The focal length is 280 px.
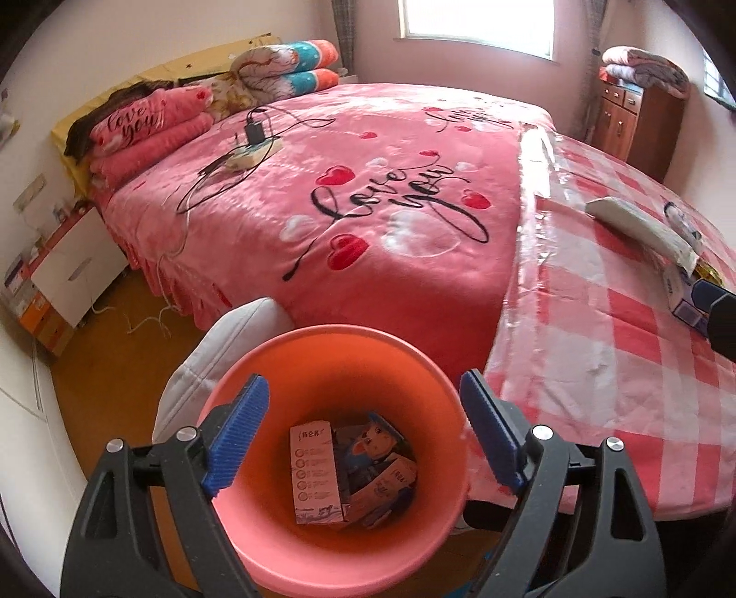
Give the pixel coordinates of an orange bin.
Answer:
[322,542]

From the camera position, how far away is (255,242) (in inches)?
15.87

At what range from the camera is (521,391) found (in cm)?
12.6

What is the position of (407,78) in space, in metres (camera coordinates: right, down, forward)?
(0.420, -2.159, 2.090)

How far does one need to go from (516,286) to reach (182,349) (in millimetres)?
962

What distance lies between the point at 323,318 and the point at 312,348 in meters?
0.10

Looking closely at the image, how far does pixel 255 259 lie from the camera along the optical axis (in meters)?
0.40

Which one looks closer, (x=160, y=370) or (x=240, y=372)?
(x=240, y=372)

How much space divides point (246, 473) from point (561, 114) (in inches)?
116.47

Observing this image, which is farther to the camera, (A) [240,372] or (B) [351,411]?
(B) [351,411]

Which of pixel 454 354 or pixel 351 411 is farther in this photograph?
pixel 351 411

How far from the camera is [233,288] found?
1.404 ft

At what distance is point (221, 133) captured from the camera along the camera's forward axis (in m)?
1.00

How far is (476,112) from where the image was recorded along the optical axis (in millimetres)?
802

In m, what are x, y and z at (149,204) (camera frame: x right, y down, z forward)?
(-0.615, -0.277, 0.602)

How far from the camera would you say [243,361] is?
0.22 m

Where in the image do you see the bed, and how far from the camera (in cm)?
(368, 206), 40.8 cm

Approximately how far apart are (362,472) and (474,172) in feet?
1.76

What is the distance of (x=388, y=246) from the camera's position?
33.3 centimetres
